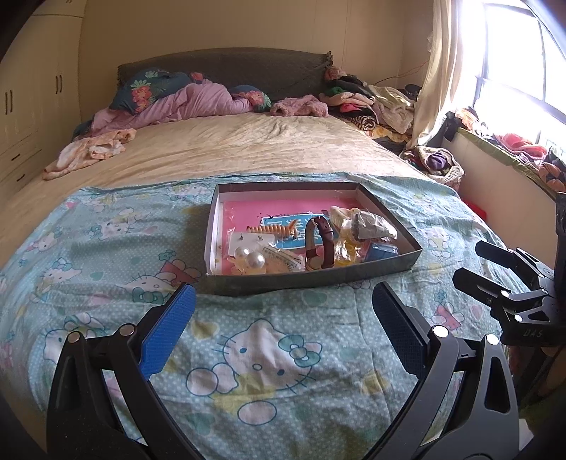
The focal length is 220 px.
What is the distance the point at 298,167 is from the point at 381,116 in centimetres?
144.0

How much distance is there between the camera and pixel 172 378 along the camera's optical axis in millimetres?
154

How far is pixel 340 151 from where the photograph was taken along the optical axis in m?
0.782

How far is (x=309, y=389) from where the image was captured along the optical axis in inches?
6.52

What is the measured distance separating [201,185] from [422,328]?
47.9 cm

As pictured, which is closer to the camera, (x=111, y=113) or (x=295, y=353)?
(x=295, y=353)

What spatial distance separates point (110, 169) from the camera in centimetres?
54.6

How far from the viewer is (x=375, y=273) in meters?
0.274

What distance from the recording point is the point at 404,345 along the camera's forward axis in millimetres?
71

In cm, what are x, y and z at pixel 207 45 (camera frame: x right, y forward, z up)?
(-74.4, 151.2, 178.1)

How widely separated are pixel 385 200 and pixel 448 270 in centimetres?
22.6

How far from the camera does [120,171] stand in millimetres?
534

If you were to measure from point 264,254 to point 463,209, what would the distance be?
1.926ft

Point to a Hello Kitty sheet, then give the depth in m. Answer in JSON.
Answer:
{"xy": [268, 340], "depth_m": 0.205}

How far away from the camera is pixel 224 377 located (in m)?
0.167

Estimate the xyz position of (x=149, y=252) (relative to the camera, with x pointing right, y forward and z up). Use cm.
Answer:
(-20.2, 28.4, -4.1)

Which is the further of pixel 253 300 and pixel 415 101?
pixel 415 101

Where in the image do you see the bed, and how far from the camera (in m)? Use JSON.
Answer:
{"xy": [247, 149], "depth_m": 0.688}

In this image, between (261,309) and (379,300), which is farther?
(261,309)
